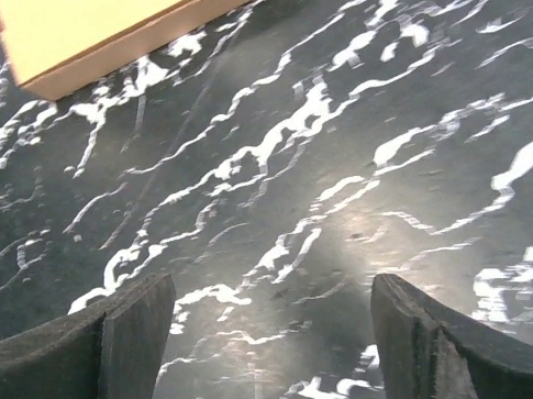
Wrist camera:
how far forward must the claw go to be level with the plain brown corrugated-cardboard paper box located at column 74, row 22
I need it in metres. 0.201
Where is the plain brown corrugated-cardboard paper box located at column 74, row 22 left-right relative to the gripper fingers, and how far (metres)? Use signs: + is right. -0.130
